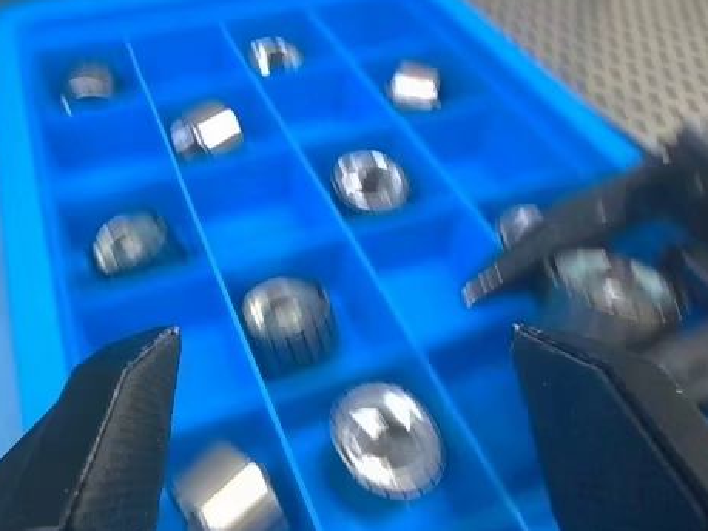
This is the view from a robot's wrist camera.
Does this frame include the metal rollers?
Yes

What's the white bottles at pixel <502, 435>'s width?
I don't see the white bottles anywhere in the frame.

